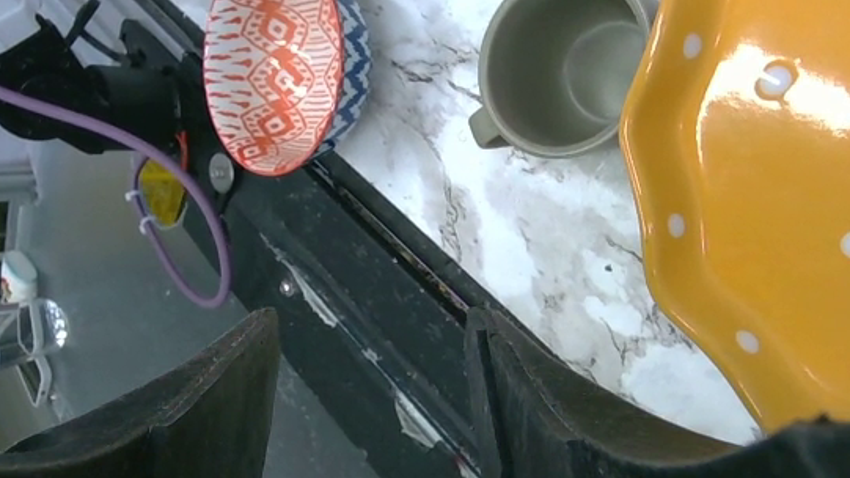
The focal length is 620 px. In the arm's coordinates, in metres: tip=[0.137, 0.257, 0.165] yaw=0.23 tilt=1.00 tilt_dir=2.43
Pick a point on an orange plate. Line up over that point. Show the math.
Orange plate: at (759, 121)
Going straight down, the gripper lands at: (630, 255)
Error right in the image: about 0.059 m
Error up in the image: about 0.049 m
Image right, in the arm's axes = (cos(yaw), sin(yaw)) = (cos(0.23), sin(0.23)) = (0.974, 0.228)
Image up, in the arm's axes = (-sin(yaw), cos(yaw)) = (-0.228, 0.974)
Move = error right * image right + error up * image up = 0.059 * (0.974, 0.228) + 0.049 * (-0.228, 0.974) = (0.046, 0.061) m
New position = tip + move = (0.137, 0.257) + (0.046, 0.061) = (0.183, 0.318) m
Distance to move = sqrt(0.046^2 + 0.061^2) = 0.076 m
Lined up before the move (within 0.02 m)? 0.076 >= 0.02, so no
